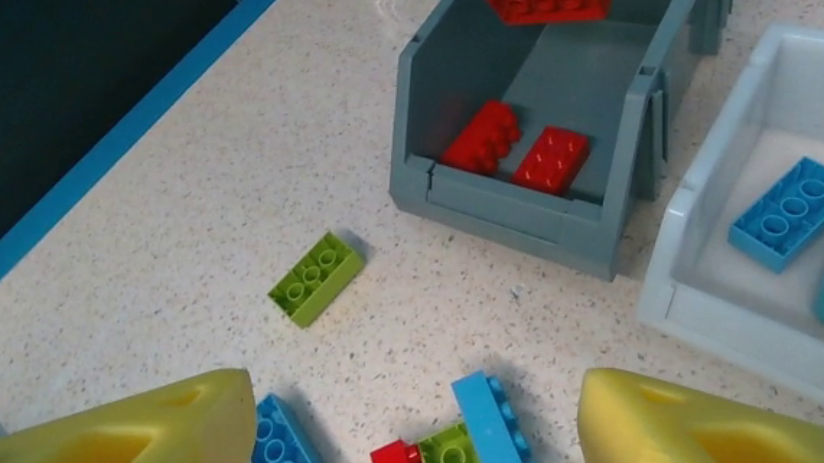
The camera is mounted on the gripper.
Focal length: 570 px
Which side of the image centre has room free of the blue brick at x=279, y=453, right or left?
Right
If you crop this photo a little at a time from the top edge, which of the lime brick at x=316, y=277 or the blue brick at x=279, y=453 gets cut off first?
The lime brick
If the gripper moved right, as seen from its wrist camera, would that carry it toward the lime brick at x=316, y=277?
No
